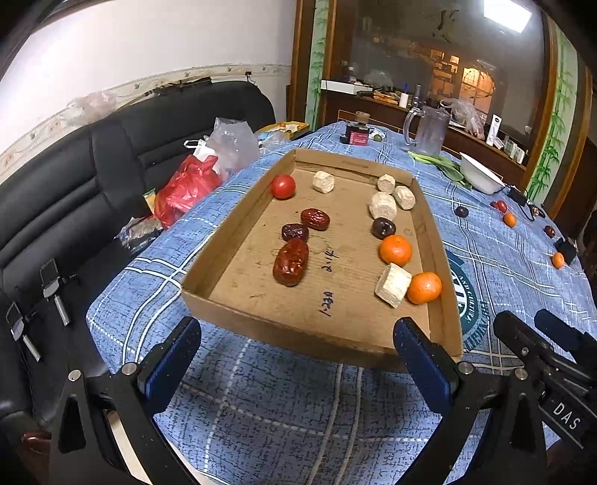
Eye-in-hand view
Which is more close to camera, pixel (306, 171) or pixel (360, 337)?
pixel (360, 337)
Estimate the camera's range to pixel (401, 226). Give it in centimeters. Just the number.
27.7
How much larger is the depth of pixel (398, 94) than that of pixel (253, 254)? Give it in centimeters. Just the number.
71.5
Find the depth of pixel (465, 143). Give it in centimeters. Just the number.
76.9
